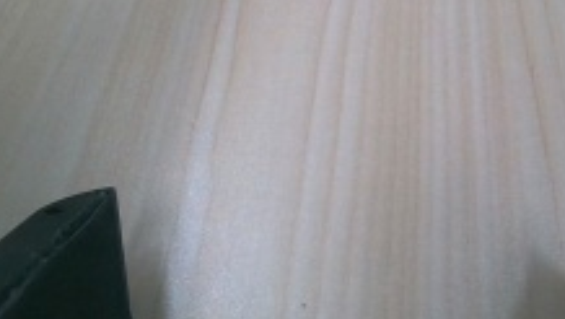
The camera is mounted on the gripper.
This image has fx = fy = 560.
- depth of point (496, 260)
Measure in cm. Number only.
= 10.4
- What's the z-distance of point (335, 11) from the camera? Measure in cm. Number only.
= 13.6
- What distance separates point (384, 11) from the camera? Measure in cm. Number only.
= 13.6
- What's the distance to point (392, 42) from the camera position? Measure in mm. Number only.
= 131
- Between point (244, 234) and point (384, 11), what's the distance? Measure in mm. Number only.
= 66
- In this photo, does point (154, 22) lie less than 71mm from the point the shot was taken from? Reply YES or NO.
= NO
